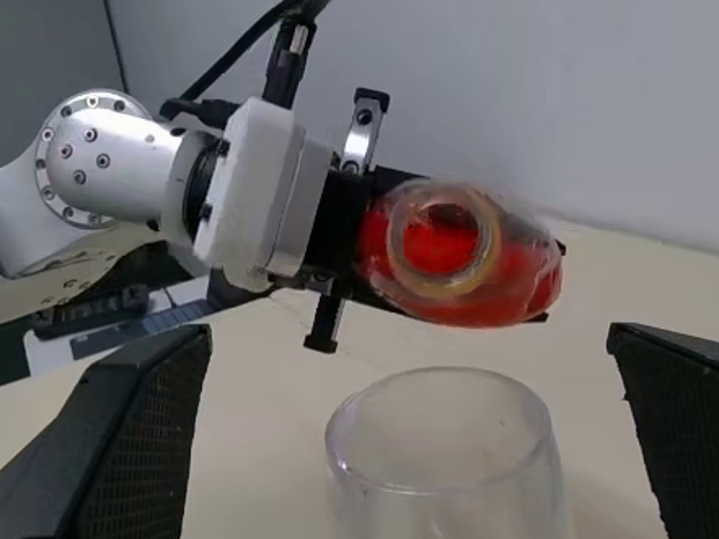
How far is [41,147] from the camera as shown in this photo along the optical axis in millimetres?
268

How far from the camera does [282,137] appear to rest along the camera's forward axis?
0.616 ft

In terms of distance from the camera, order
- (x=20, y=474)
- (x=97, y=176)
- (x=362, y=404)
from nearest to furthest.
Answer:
(x=20, y=474) < (x=362, y=404) < (x=97, y=176)

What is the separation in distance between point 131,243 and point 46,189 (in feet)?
0.140

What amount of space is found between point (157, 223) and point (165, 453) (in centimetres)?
20.2

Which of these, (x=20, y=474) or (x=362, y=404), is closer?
(x=20, y=474)

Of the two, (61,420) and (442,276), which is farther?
(442,276)

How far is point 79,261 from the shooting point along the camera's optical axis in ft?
0.922

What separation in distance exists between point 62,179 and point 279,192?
122 millimetres

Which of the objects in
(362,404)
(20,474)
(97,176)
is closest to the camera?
(20,474)

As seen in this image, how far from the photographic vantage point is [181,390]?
0.286ft

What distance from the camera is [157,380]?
0.078m

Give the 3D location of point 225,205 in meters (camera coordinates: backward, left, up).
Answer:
(-0.187, 0.039, 0.018)

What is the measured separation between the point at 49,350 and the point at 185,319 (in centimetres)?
21.1

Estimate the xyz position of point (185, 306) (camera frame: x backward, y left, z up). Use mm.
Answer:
(-1049, 287, -64)

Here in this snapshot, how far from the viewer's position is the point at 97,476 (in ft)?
0.199

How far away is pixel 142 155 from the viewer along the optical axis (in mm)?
259

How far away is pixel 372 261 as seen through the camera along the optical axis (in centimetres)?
20.8

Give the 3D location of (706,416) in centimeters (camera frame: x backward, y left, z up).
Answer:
(-7.7, -4.2, -1.8)

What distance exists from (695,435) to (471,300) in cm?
11.7

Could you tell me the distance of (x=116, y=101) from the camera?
0.272m

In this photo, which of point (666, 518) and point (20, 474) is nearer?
point (20, 474)
